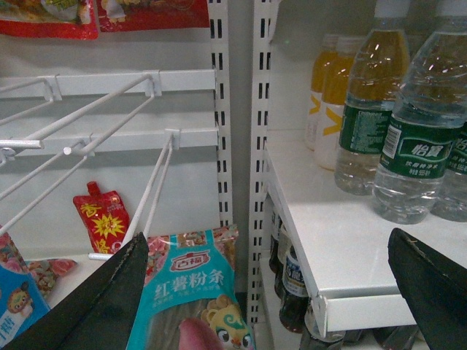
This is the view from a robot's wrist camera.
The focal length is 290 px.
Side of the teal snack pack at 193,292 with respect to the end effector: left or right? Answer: left
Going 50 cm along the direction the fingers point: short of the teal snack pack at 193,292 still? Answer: nope
